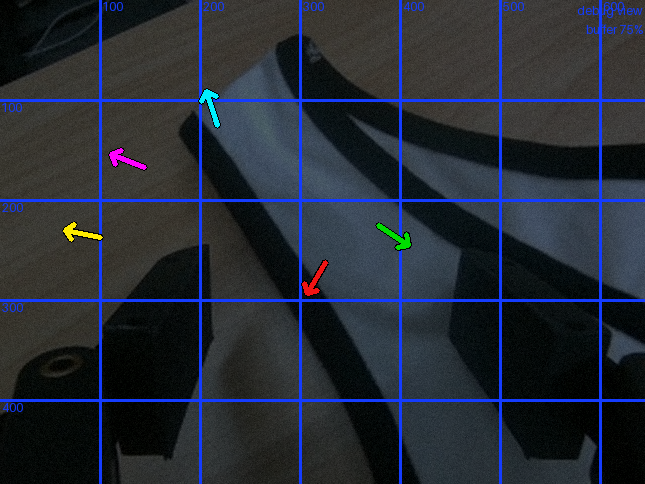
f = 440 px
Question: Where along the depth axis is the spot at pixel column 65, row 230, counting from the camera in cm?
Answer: 14 cm.

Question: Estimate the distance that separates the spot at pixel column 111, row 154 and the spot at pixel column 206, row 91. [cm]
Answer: 4 cm.

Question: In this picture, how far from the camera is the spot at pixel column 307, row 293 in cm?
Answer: 12 cm.

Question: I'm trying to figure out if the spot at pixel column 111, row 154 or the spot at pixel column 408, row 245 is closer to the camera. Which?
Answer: The spot at pixel column 408, row 245.

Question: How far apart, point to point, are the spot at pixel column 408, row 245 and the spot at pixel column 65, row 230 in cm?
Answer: 11 cm.

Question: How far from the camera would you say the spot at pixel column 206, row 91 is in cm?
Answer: 16 cm.

